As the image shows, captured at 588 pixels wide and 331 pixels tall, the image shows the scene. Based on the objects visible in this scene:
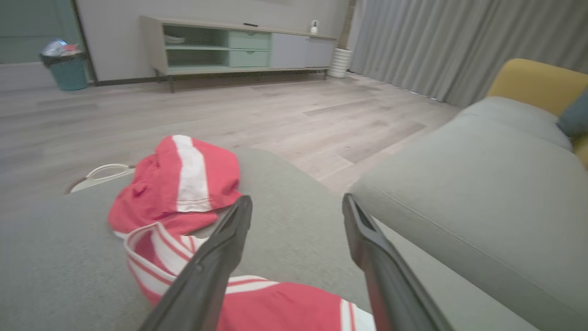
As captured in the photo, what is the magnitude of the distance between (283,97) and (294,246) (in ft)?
6.65

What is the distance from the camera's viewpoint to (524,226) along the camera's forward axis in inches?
17.15

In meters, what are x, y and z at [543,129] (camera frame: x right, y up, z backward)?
(1.343, 0.295, -1.156)

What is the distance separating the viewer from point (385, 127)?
5.999ft

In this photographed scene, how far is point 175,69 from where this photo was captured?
172.9 centimetres

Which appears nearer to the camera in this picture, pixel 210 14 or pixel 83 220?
pixel 83 220

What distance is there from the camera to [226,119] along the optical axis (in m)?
1.54

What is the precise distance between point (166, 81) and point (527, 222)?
249.4 centimetres

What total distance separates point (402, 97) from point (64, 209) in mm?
3211

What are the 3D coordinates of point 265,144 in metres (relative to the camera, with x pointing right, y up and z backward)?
(-0.170, 0.233, -1.323)

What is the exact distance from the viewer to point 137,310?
8.59 inches

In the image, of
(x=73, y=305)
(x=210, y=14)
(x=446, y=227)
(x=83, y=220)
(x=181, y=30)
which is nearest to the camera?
(x=73, y=305)

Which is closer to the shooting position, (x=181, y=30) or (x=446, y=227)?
(x=446, y=227)

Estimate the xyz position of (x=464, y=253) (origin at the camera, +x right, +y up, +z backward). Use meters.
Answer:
(0.319, -0.130, -0.418)

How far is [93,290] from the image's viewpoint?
0.750 ft

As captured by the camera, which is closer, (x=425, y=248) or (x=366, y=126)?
(x=425, y=248)

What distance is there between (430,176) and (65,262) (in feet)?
2.21

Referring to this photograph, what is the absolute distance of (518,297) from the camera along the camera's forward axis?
366mm

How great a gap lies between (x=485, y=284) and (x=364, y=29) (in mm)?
4019

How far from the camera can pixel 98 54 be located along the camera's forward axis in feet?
5.34

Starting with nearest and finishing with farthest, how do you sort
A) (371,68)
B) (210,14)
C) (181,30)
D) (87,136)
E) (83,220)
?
(83,220) → (87,136) → (181,30) → (210,14) → (371,68)

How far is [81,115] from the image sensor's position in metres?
1.31

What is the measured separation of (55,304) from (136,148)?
1087mm
